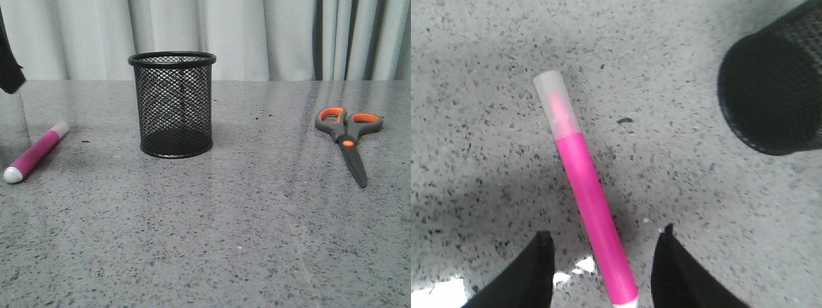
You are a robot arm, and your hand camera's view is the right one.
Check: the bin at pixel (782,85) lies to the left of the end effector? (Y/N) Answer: N.
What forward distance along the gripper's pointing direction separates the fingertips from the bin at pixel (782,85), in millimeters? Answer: 84 millimeters.
